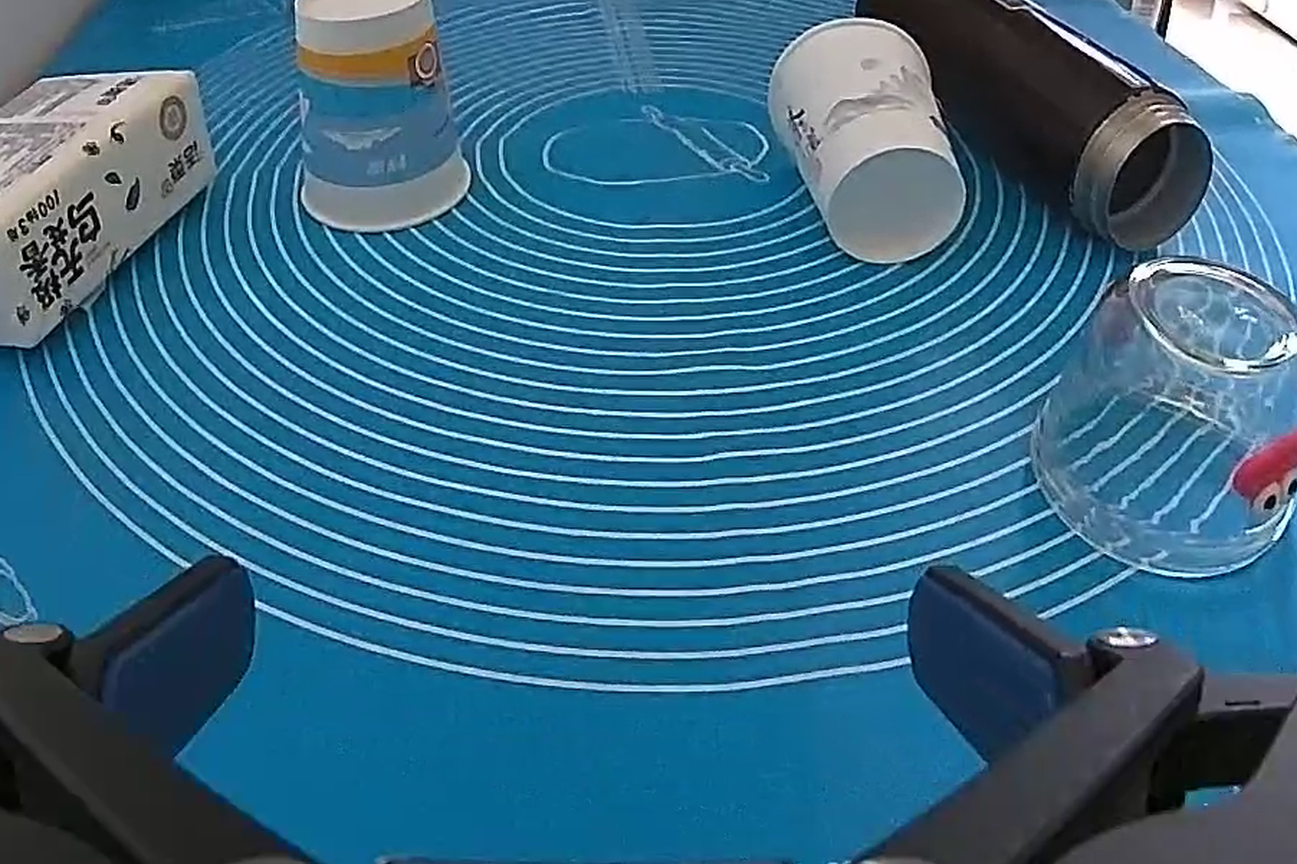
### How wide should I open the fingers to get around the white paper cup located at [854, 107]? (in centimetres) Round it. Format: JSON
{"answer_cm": 5}

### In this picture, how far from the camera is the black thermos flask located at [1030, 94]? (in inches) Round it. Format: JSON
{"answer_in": 15}

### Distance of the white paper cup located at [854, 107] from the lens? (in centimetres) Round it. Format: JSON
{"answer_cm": 36}

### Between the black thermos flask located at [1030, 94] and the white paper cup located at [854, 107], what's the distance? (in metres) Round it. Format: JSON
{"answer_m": 0.08}

